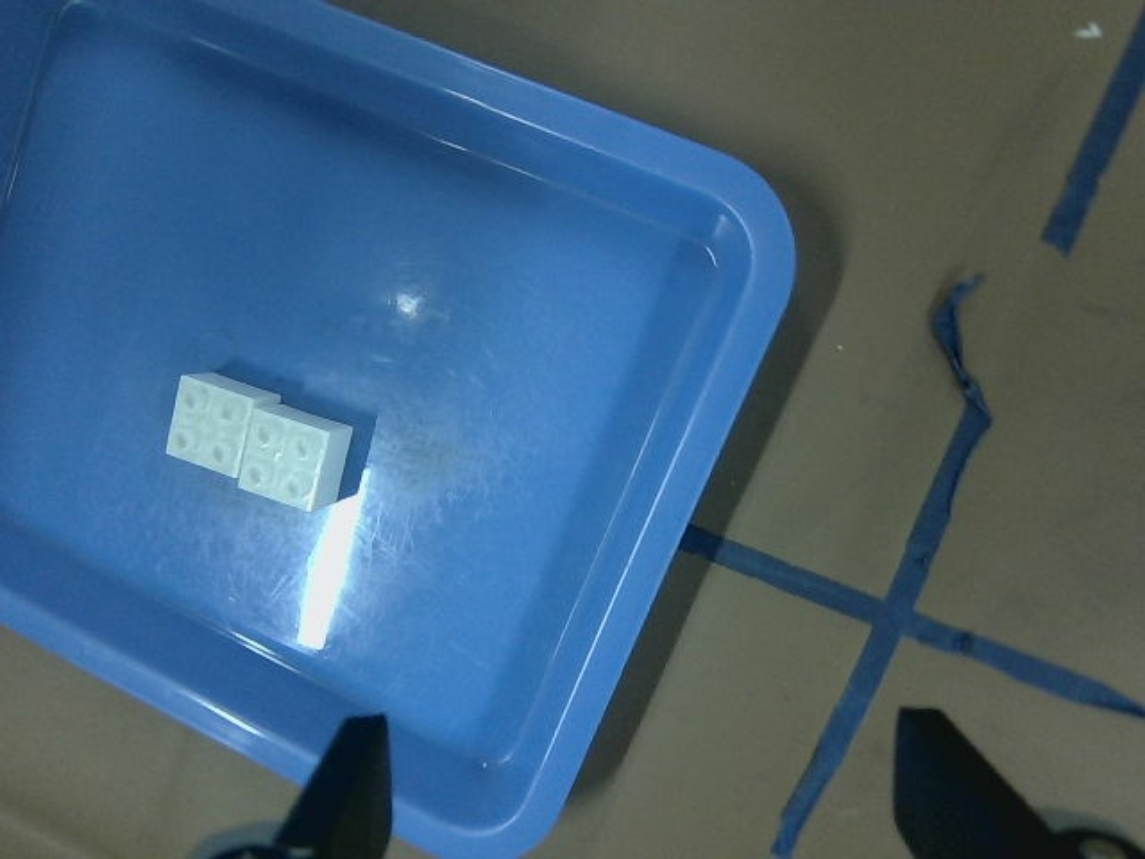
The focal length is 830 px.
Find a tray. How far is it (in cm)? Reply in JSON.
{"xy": [716, 414], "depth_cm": 26.4}
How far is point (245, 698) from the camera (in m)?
0.324
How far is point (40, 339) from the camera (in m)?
0.348
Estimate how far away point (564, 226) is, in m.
0.297
